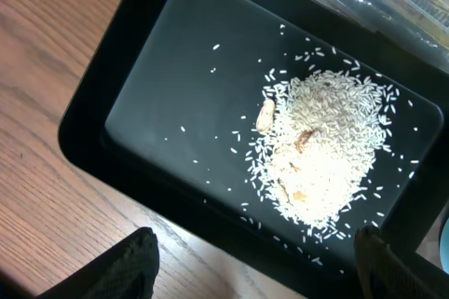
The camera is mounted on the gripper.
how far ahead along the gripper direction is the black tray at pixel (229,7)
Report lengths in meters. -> 0.197
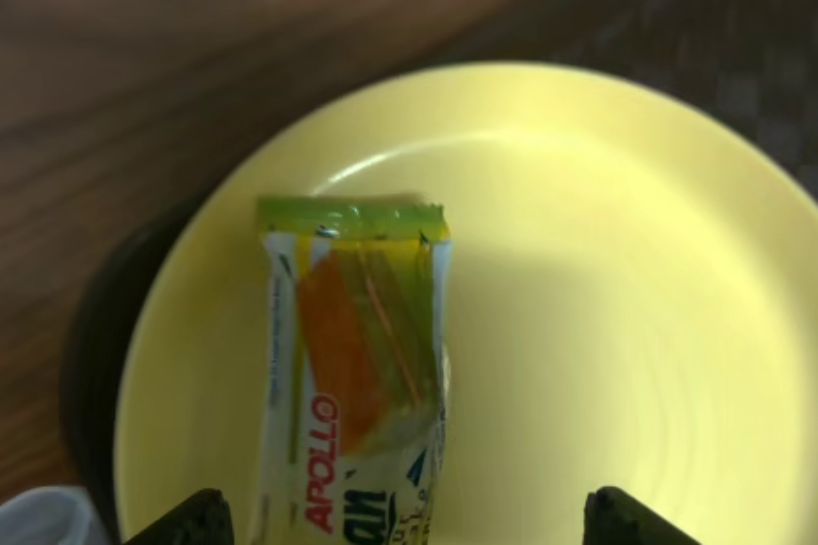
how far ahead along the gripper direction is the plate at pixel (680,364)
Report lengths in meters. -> 0.059
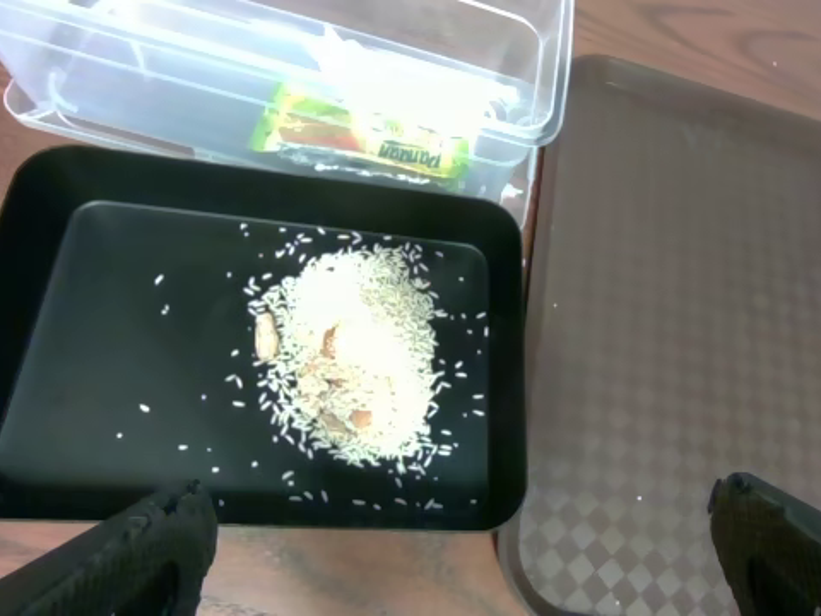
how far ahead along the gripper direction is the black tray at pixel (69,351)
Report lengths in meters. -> 0.180
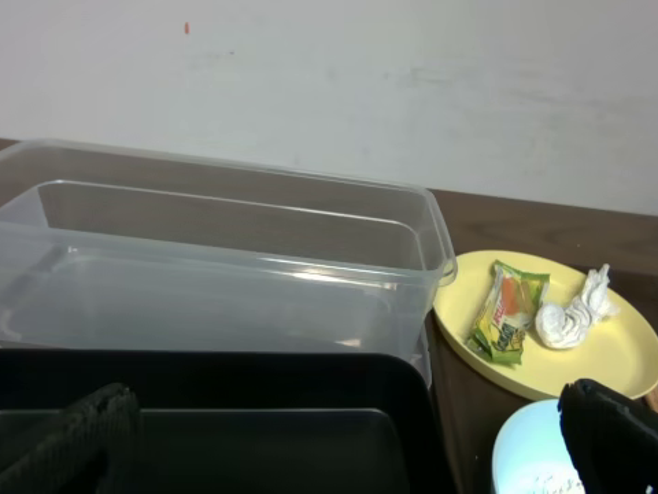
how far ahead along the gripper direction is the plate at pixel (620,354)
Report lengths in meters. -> 0.212
